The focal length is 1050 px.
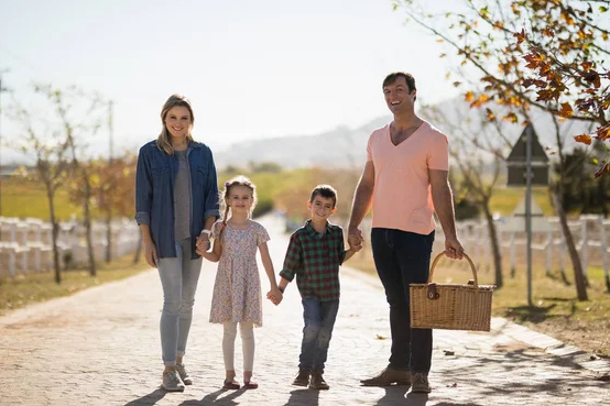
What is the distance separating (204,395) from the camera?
7362 mm

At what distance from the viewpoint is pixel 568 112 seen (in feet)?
25.5

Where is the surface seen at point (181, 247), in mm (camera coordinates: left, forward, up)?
(923, 7848, -328)

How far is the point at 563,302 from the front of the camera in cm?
1648

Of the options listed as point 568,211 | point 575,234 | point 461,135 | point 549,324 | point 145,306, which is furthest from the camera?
point 568,211

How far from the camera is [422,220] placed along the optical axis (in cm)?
772

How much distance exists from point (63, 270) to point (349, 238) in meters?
27.2

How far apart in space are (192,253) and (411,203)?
1680 millimetres

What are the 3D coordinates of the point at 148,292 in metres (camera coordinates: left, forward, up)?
(3.03, 20.34, -1.72)

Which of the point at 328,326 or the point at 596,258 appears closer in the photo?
the point at 328,326

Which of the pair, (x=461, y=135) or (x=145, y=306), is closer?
(x=145, y=306)

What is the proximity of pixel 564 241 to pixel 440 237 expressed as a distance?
19790mm

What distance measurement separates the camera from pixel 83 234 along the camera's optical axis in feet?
134

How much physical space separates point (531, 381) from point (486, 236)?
22.9 m

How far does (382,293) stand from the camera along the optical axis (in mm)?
20374

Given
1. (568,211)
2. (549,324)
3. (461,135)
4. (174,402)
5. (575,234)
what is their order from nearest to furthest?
(174,402)
(549,324)
(461,135)
(575,234)
(568,211)

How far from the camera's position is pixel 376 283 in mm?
23779

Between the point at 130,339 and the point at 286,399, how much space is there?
442 centimetres

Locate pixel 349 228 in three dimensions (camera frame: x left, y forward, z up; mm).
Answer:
(-324, 7654, -184)

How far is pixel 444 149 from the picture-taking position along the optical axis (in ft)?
25.2

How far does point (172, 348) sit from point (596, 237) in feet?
125

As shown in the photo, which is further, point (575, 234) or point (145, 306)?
point (575, 234)

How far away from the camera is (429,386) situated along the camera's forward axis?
7.71 metres
